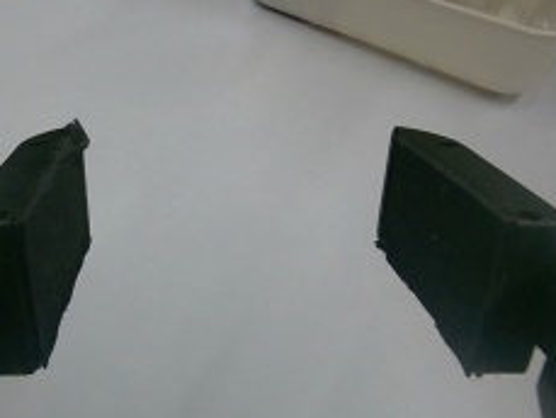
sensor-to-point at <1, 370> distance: 8 cm
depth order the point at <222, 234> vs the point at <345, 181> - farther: the point at <345, 181>
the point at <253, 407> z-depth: 20 cm
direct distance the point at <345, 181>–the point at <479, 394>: 12 cm
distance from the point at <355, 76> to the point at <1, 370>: 32 cm
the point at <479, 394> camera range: 23 cm
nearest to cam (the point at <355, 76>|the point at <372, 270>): the point at <372, 270>
